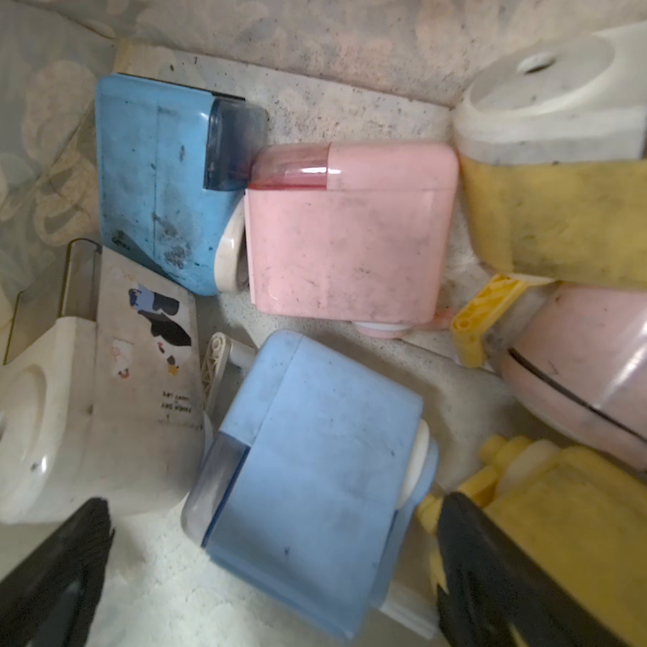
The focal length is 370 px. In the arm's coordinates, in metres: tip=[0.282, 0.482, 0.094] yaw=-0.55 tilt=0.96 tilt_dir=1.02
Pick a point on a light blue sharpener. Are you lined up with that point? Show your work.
Light blue sharpener: at (313, 456)
Going straight down, the gripper lands at: (271, 526)
Error right in the picture ≈ 0.014 m
Error up in the picture ≈ 0.019 m
Picture right, in the arm's axes = (cos(yaw), sin(yaw)) = (cos(-0.55), sin(-0.55)) = (0.853, -0.523)
Picture up, in the arm's axes = (-sin(yaw), cos(yaw)) = (0.523, 0.853)
Move = error right · picture right + error up · picture up = 0.014 · (0.853, -0.523) + 0.019 · (0.523, 0.853) = (0.022, 0.009) m
Target = tip + move = (0.282, 0.482) + (0.022, 0.009) = (0.304, 0.491) m
Distance to move = √(0.022² + 0.009²) = 0.024 m
Lined up (within 0.02 m)? 0.024 ≥ 0.02, so no
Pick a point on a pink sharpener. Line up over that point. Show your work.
Pink sharpener: at (348, 238)
Going straight down, the gripper lands at: (271, 526)
Error right in the picture ≈ 0.028 m
Error up in the picture ≈ 0.090 m
Picture right, in the arm's axes = (cos(yaw), sin(yaw)) = (cos(-0.55), sin(-0.55)) = (0.853, -0.523)
Picture up, in the arm's axes = (-sin(yaw), cos(yaw)) = (0.523, 0.853)
Move = error right · picture right + error up · picture up = 0.028 · (0.853, -0.523) + 0.090 · (0.523, 0.853) = (0.071, 0.062) m
Target = tip + move = (0.282, 0.482) + (0.071, 0.062) = (0.353, 0.544) m
Distance to move = √(0.071² + 0.062²) = 0.094 m
Lined up before moving (within 0.02 m)? 0.094 ≥ 0.02, so no
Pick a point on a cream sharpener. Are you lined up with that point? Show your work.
Cream sharpener: at (97, 411)
Going straight down, the gripper lands at: (271, 526)
Error right in the picture ≈ -0.056 m
Error up in the picture ≈ 0.030 m
Picture right, in the arm's axes = (cos(yaw), sin(yaw)) = (cos(-0.55), sin(-0.55)) = (0.853, -0.523)
Picture up, in the arm's axes = (-sin(yaw), cos(yaw)) = (0.523, 0.853)
Move = error right · picture right + error up · picture up = -0.056 · (0.853, -0.523) + 0.030 · (0.523, 0.853) = (-0.032, 0.055) m
Target = tip + move = (0.282, 0.482) + (-0.032, 0.055) = (0.250, 0.537) m
Distance to move = √((-0.032)² + 0.055²) = 0.064 m
Lined up (within 0.02 m)? 0.064 ≥ 0.02, so no
